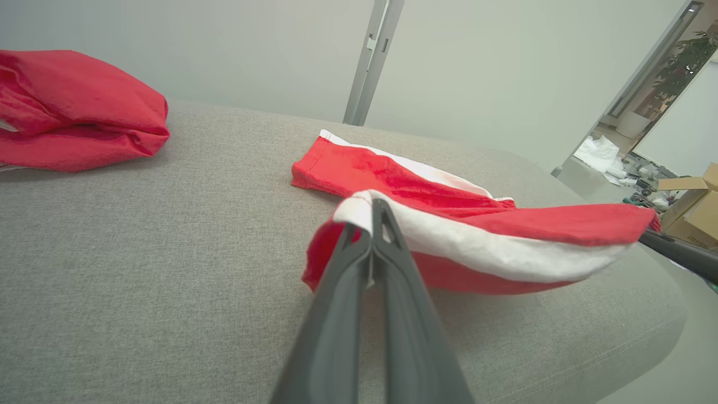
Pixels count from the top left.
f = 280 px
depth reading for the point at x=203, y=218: 25.8 cm
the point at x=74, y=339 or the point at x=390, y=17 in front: the point at x=74, y=339
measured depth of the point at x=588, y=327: 32.0 cm
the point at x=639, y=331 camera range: 34.9 cm
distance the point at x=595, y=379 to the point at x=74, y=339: 47.8 cm
